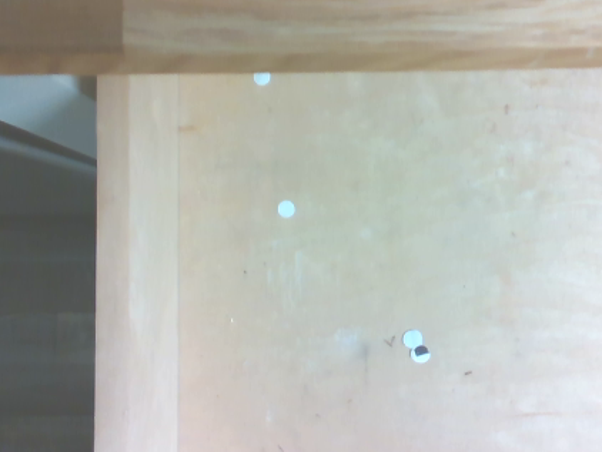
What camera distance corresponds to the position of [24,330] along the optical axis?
49.31 inches

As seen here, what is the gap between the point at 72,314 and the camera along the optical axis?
49.44 inches

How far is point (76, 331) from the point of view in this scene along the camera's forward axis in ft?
4.122

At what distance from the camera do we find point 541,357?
0.372 m

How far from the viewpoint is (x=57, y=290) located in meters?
1.253

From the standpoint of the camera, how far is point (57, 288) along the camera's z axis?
4.112 ft

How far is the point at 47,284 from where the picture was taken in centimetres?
125.2
